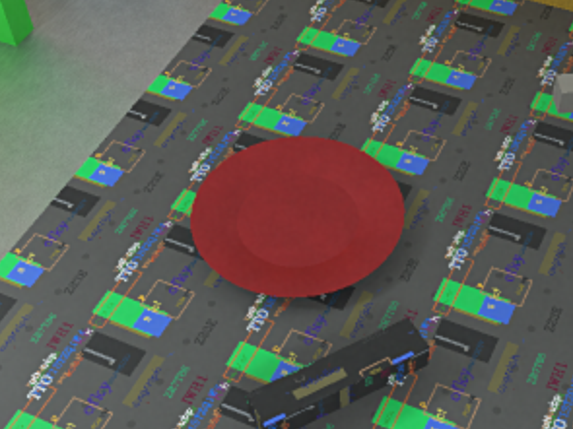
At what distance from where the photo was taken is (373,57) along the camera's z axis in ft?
4.462

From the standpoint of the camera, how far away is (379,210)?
116.1 centimetres

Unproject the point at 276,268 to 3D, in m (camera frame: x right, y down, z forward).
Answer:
(-0.011, 0.061, 1.120)

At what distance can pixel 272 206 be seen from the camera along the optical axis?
1186 mm

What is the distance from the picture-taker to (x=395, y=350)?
100.1cm

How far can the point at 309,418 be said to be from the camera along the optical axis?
3.230 feet

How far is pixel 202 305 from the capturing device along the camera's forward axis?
3.609 feet

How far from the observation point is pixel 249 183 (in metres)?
1.209

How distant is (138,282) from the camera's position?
44.40 inches

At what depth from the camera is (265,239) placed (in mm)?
1152
